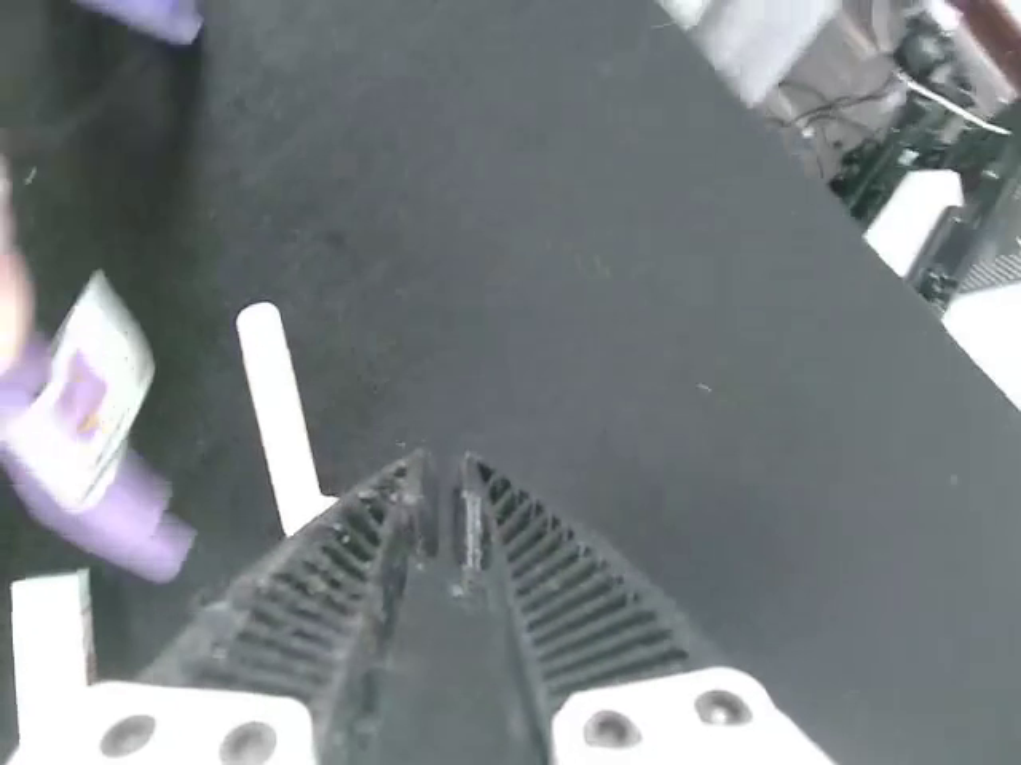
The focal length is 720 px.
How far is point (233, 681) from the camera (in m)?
0.082
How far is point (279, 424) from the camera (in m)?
0.237
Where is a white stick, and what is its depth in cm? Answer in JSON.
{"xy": [260, 327], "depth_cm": 23.8}
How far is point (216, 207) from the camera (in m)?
0.239
